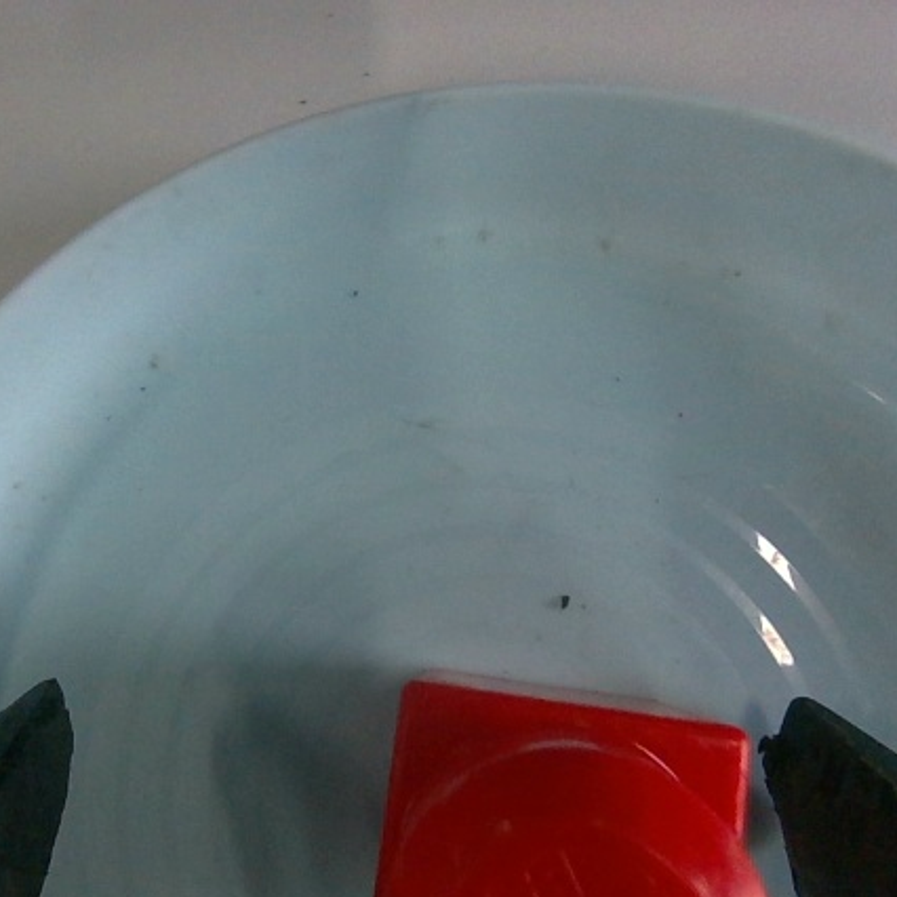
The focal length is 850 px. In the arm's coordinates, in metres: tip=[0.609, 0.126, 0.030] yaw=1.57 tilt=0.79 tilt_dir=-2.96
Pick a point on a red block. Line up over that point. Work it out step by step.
Red block: pixel (565, 862)
Going straight down, the gripper lands at: (417, 712)
Error right in the image ≈ 0.015 m
Error up in the image ≈ -0.013 m
Image right, in the arm's axes = (cos(yaw), sin(yaw)) = (cos(1.57), sin(1.57)) = (0.001, 1.000)
Image up, in the arm's axes = (-sin(yaw), cos(yaw)) = (-1.000, 0.001)
Move = error right · image right + error up · image up = 0.015 · (0.001, 1.000) + (-0.013) · (-1.000, 0.001) = (0.013, 0.015) m
New position = tip + move = (0.609, 0.126) + (0.013, 0.015) = (0.622, 0.141) m
Length of the move = √(0.013² + 0.015²) = 0.01985 m
Lined up before moving (within 0.02 m)? 0.01985 < 0.02, so yes
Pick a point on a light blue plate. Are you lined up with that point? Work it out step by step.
Light blue plate: pixel (434, 367)
Going straight down, the gripper lands at: (417, 712)
Error right in the image ≈ 0.002 m
Error up in the image ≈ 0.047 m
Image right, in the arm's axes = (cos(yaw), sin(yaw)) = (cos(1.57), sin(1.57)) = (0.001, 1.000)
Image up, in the arm's axes = (-sin(yaw), cos(yaw)) = (-1.000, 0.001)
Move = error right · image right + error up · image up = 0.002 · (0.001, 1.000) + 0.047 · (-1.000, 0.001) = (-0.047, 0.002) m
New position = tip + move = (0.609, 0.126) + (-0.047, 0.002) = (0.562, 0.128) m
Length of the move = √((-0.047)² + 0.002²) = 0.047 m
Lined up (within 0.02 m)? 0.047 ≥ 0.02, so no
